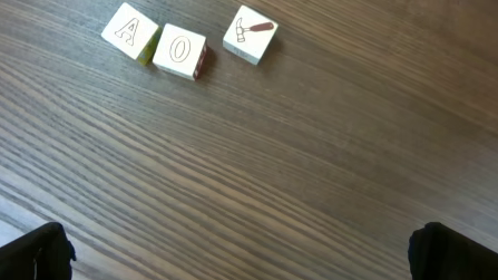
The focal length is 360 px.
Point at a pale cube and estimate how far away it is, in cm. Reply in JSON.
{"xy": [253, 28], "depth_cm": 25.8}
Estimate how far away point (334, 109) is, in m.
0.292
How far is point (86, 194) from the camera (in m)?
0.281
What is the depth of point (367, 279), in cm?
29.0
